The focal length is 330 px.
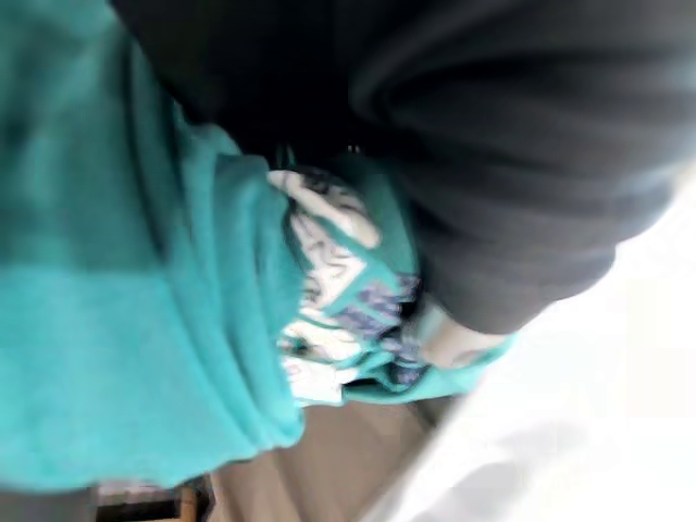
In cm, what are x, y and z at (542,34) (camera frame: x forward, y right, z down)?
(4.7, 2.6, -3.4)

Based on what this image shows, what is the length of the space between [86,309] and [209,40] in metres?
0.07

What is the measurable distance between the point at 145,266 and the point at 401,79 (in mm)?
65

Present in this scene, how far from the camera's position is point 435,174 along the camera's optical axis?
0.07 m

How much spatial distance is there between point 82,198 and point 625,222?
11.1 cm

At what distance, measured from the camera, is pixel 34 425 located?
0.07 m

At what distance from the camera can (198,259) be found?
2.86 inches

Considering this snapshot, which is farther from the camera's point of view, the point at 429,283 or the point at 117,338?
the point at 429,283

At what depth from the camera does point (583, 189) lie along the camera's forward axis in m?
0.06

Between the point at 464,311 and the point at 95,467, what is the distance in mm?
102

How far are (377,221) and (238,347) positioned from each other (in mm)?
48

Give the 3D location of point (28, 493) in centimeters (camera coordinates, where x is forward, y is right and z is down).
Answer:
(11.8, -12.1, 8.2)

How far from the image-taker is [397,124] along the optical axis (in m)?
0.07

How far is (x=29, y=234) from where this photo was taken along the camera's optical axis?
0.06 m

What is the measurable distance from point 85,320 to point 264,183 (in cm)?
4.7

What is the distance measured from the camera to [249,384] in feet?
0.28

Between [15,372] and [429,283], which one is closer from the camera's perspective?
[15,372]

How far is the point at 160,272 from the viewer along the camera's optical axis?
0.233 ft

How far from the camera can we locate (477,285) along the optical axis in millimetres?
84

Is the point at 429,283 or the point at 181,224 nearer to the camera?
the point at 181,224

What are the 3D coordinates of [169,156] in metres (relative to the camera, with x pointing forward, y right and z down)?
(0.072, -0.041, -0.025)
